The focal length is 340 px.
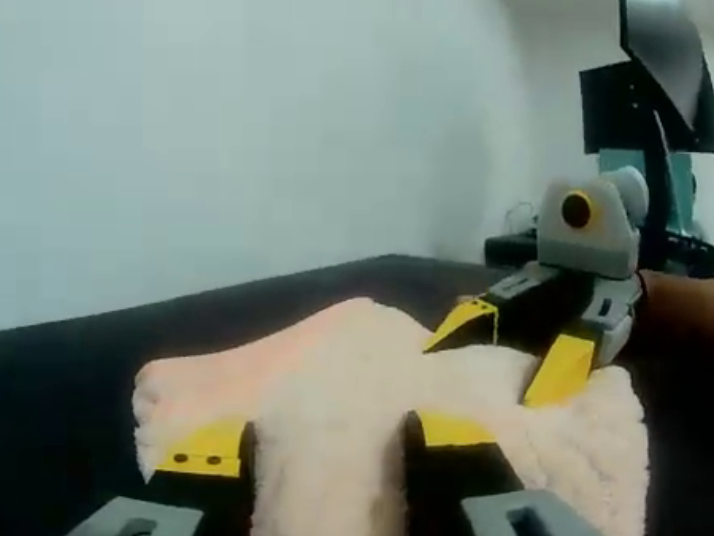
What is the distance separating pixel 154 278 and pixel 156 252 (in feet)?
0.10

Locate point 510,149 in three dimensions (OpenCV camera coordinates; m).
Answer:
(0.684, -0.520, 1.317)

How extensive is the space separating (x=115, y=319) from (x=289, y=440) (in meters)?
0.28

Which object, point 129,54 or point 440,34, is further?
point 440,34

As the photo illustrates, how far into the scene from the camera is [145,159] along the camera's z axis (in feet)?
1.07

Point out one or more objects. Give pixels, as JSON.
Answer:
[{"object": "pink fluffy towel", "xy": [353, 370]}, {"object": "dark monitor", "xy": [652, 54]}, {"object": "black table", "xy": [3, 386]}]

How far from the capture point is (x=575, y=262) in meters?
0.20

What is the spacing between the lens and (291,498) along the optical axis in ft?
0.25

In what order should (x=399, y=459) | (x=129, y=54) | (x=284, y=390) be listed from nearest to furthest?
(x=399, y=459) < (x=284, y=390) < (x=129, y=54)

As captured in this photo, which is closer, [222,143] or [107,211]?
[107,211]

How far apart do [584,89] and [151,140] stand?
1.25 metres

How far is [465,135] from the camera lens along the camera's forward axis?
962 millimetres

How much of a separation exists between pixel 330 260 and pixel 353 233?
0.07 m

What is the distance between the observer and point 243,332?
0.27 m

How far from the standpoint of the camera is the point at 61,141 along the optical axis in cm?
23.8

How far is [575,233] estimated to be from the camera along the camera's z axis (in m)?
0.20

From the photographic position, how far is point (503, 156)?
4.130ft

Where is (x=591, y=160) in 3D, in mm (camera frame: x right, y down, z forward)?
(1437, -650, 1610)
